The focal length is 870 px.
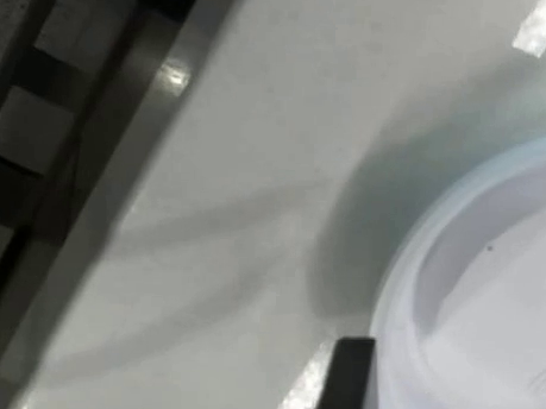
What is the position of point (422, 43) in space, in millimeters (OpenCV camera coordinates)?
(30, -32, 173)

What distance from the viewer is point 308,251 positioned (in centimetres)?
18.8

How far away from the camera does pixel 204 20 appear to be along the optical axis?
0.184 m

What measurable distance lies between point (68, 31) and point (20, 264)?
162 millimetres

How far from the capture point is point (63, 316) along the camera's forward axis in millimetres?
187

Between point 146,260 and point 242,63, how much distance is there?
44mm

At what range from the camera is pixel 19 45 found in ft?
1.652

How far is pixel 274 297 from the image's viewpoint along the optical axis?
19.1cm

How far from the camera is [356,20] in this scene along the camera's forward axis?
170 millimetres

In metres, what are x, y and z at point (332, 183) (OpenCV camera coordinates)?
(0.013, -0.004, 0.182)

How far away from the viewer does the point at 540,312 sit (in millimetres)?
202

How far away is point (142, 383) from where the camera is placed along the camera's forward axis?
194mm

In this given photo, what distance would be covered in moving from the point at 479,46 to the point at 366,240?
0.048m

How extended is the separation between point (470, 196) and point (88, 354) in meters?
0.087

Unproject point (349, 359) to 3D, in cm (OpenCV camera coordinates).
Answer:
(1.3, 2.6, 14.5)

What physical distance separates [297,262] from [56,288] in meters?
0.054

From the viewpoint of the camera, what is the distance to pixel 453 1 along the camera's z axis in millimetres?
171
